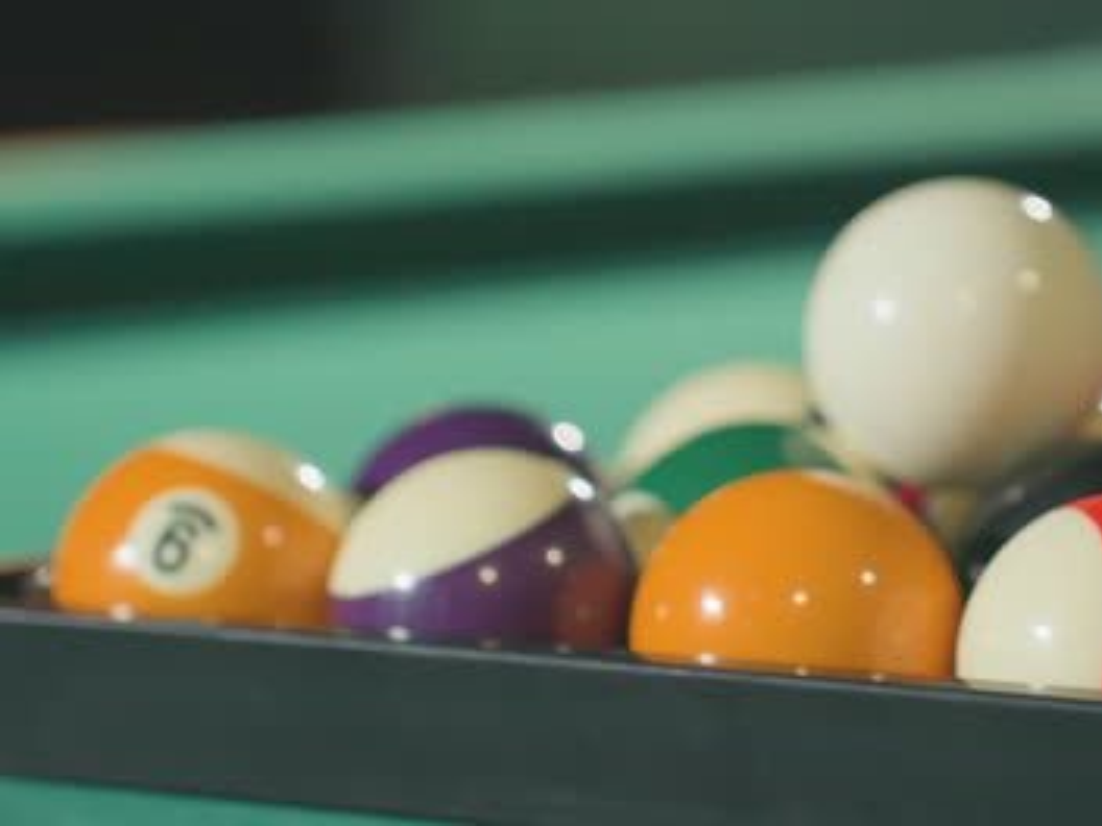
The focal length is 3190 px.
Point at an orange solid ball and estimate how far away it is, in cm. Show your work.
Position in the image: (799, 580)
Edges: (643, 574), (959, 592)
Span in pixels = √((959 - 643)² + (592 - 574)²) = 317 px
Actual span ≈ 5.6 cm
Depth = focal length · actual span / span in pixels = 3190 · 5.6 / 317 = 56.4 cm
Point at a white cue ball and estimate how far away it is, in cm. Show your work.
Position in the image: (956, 330)
Edges: (815, 398), (1094, 261)
Span in pixels = √((1094 - 815)² + (398 - 261)²) = 311 px
Actual span ≈ 6.1 cm
Depth = focal length · actual span / span in pixels = 3190 · 6.1 / 311 = 62.6 cm
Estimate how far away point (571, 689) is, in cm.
51.4
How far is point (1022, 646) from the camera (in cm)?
54.5
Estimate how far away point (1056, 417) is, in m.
0.627
